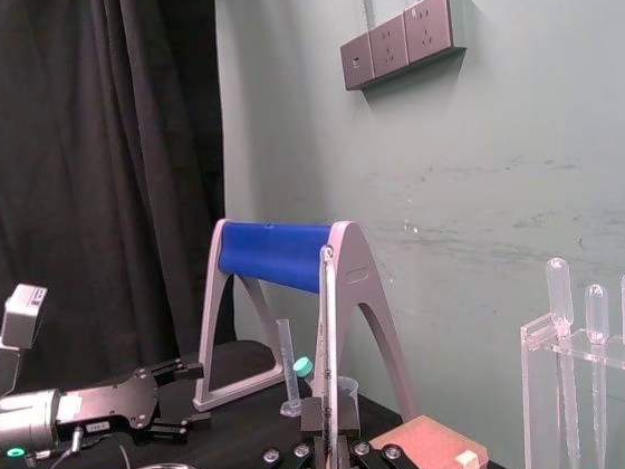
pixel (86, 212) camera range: 116 cm
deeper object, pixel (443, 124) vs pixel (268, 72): pixel (268, 72)
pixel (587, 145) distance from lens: 58 cm
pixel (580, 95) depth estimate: 58 cm
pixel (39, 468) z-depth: 54 cm
